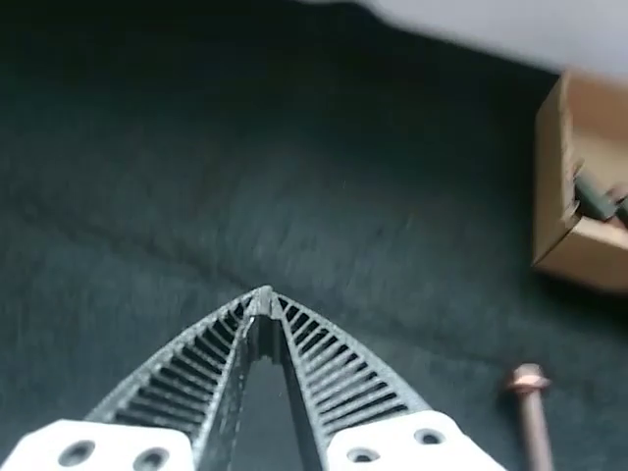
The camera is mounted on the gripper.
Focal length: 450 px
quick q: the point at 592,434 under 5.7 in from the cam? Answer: No.
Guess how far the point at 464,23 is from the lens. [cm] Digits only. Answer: 40.1
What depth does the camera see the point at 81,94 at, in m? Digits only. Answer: 0.286
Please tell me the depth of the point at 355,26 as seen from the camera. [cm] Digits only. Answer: 39.5
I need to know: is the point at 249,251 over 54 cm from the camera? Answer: No.
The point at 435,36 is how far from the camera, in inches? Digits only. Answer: 16.0
